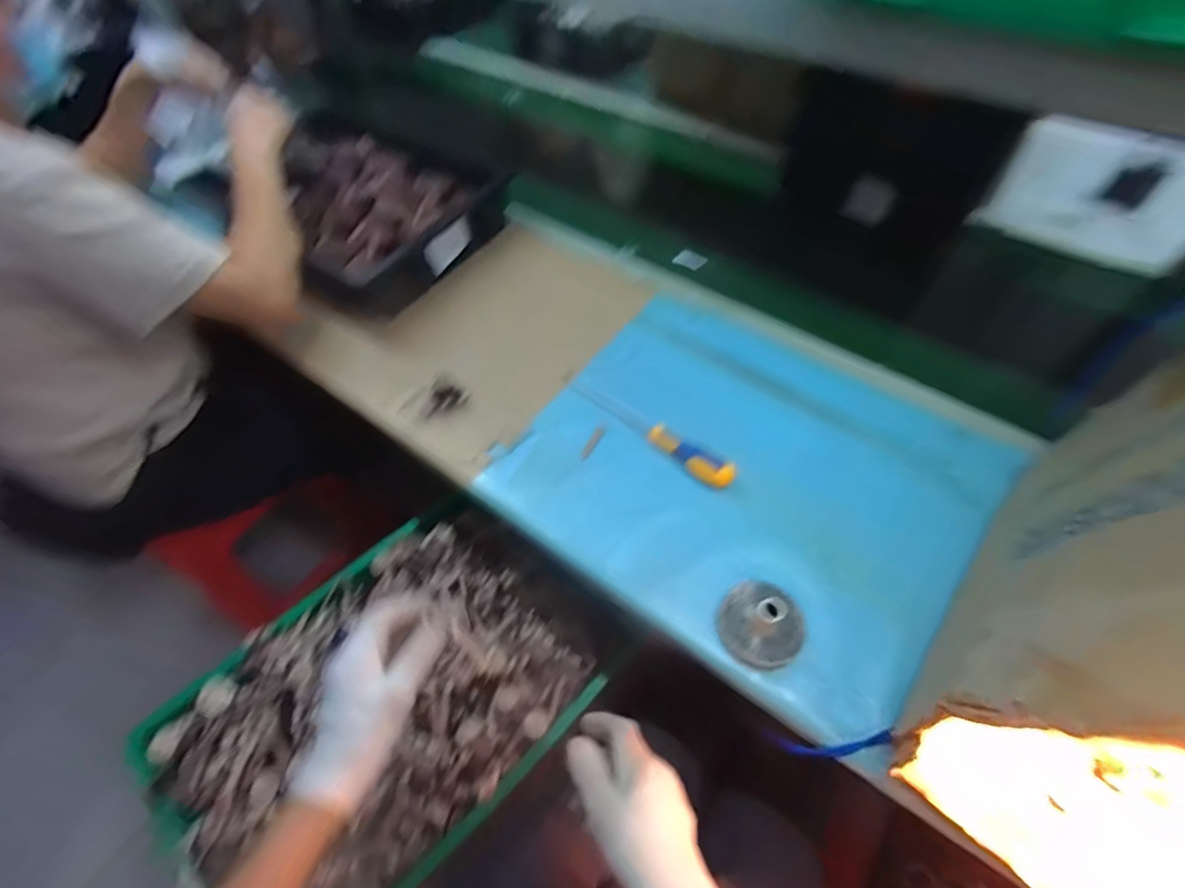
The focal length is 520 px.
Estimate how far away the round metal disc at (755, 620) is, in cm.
49.2
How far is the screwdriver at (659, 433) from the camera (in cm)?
62.6
